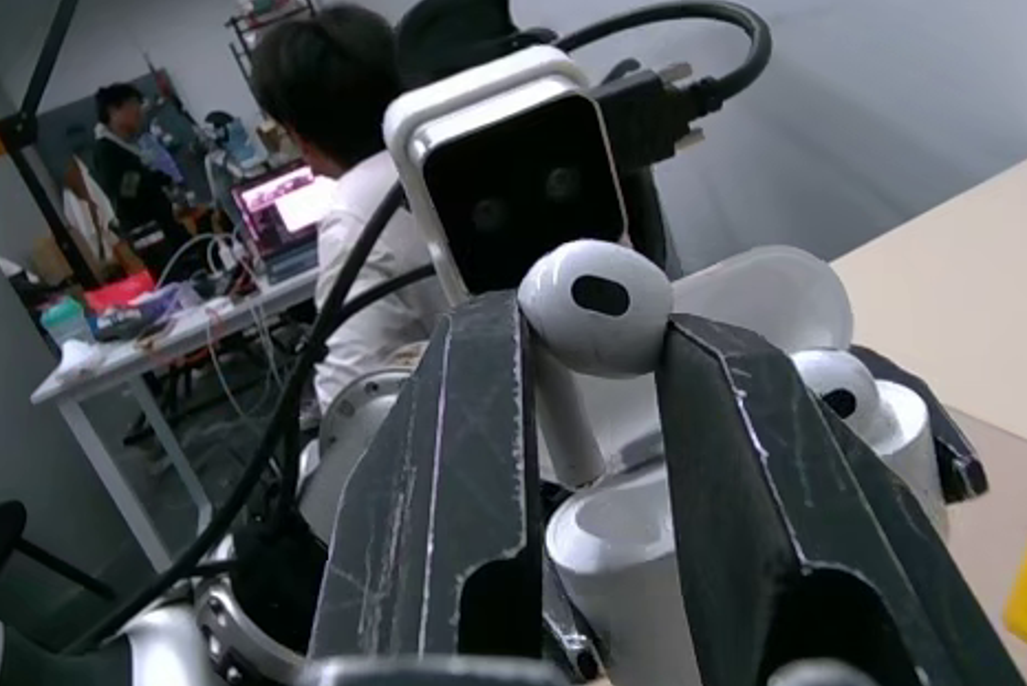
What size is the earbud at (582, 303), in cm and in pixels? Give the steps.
Actual size ≈ 1.7 cm
Endpoints: (520, 287), (665, 326)
Size in the image = √((665 - 520)² + (326 - 287)²) = 150 px
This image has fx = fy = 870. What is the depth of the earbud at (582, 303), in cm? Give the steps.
Depth = focal length × actual size / size in the image = 870 × 1.7 / 150 = 9.9 cm
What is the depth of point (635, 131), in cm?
19.4
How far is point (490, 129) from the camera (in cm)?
17.3
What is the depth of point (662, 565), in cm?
11.1
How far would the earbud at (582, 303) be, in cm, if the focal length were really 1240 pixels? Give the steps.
Depth = focal length × actual size / size in the image = 1240 × 1.7 / 150 = 14.1 cm
